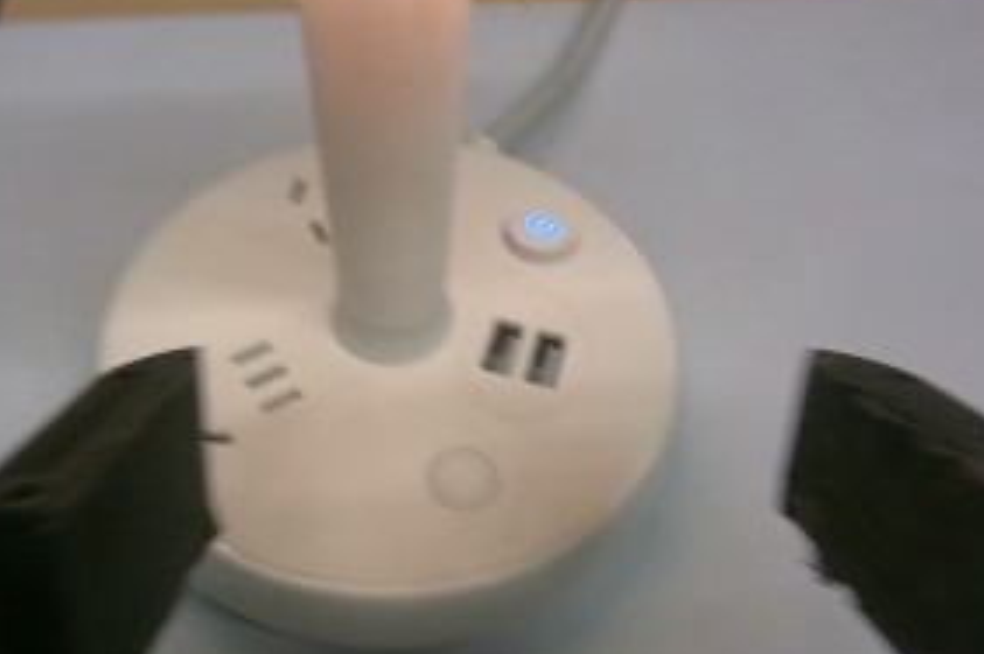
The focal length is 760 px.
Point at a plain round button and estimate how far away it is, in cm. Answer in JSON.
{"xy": [463, 477], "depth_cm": 13.5}
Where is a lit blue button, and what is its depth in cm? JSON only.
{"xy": [541, 229], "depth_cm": 16.8}
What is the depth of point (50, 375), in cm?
18.1
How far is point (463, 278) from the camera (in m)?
0.16
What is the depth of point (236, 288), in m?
0.16
